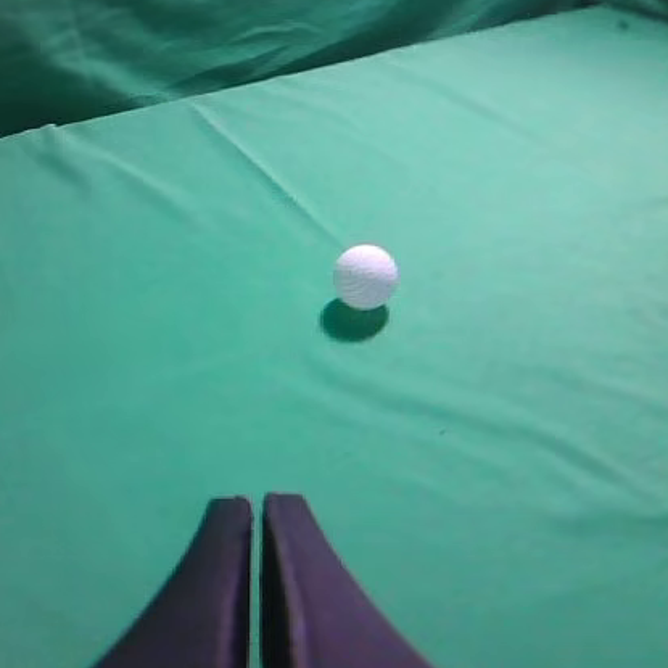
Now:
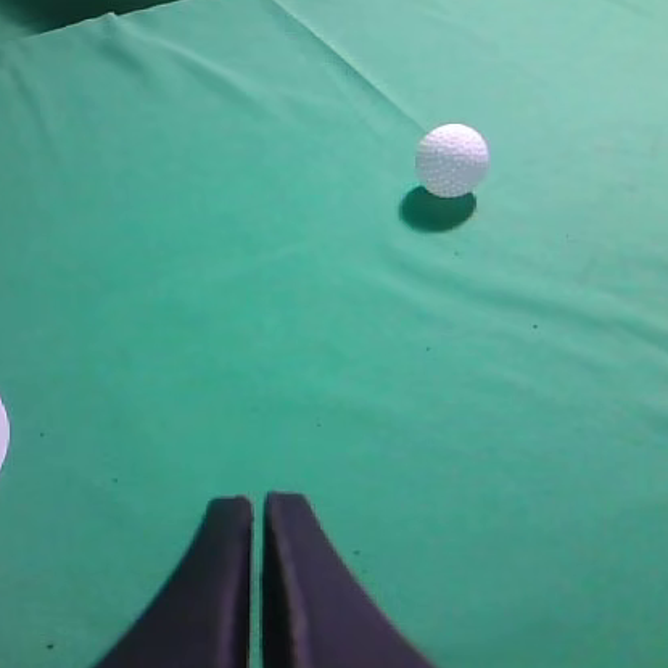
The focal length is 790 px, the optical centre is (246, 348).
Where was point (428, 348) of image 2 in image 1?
[349, 453]
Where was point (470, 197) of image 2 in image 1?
[383, 309]
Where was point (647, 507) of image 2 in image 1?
[542, 602]
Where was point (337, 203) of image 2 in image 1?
[264, 313]
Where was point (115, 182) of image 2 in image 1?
[56, 291]
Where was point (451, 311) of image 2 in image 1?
[368, 417]
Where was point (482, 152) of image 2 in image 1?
[391, 270]
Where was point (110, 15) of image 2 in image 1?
[50, 126]
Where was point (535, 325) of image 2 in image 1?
[442, 431]
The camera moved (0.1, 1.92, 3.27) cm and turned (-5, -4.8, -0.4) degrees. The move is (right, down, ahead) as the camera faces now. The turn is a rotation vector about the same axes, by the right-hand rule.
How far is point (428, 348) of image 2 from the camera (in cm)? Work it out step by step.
In image 1: (349, 453)
Lens distortion: small
With the camera's turn undone = (349, 453) rotated by (5, 4.8, 0.4) degrees = (416, 385)
Shift in y = 385 - 348 = 37 px
Pixels from centre = 385 - 348 = 37 px
Depth = (focal length * move down - pixels from centre * move ahead) / shift = (790 * 1.92 - 37 * 3.27) / 37 = (1516.8 - 120.99) / 37 = 1395.81 / 37 = 37.7 cm
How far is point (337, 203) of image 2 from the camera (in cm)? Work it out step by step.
In image 1: (264, 313)
Lens distortion: small
With the camera's turn undone = (264, 313) rotated by (5, 4.8, 0.4) degrees = (331, 243)
Shift in y = 243 - 203 = 40 px
Pixels from centre = 243 - 348 = -105 px
Depth = (focal length * move down - pixels from centre * move ahead) / shift = (790 * 1.92 - (-105) * 3.27) / 40 = (1516.8 - (-343.35)) / 40 = 1860.15 / 40 = 46.5 cm
